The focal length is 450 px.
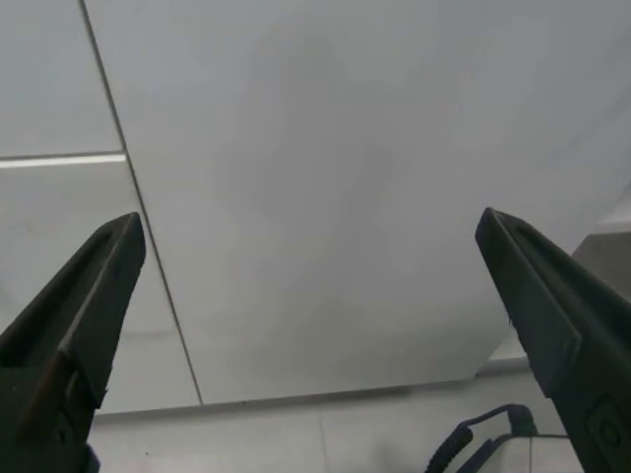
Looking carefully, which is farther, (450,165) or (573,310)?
(450,165)

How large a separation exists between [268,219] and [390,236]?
105mm

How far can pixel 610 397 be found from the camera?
3.15 inches

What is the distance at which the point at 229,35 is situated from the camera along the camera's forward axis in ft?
0.766

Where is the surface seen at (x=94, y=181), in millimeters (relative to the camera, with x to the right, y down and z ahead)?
(-147, -37, 291)

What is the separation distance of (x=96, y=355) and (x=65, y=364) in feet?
0.037

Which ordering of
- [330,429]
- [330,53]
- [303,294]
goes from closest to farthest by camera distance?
1. [330,53]
2. [303,294]
3. [330,429]

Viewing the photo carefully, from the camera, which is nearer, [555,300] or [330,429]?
[555,300]

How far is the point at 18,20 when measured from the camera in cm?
21.2

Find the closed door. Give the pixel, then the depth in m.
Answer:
(365, 158), 0.313 m

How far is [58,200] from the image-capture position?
29.9cm

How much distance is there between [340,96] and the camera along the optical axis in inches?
10.73

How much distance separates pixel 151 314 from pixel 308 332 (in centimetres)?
16.7

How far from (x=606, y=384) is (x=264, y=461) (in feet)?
2.124

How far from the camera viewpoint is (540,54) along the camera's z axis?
273mm

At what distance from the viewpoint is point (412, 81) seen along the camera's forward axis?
0.272 meters

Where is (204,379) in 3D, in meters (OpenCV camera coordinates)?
(-0.137, 0.176, 0.547)

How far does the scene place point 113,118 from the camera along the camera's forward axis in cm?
25.9
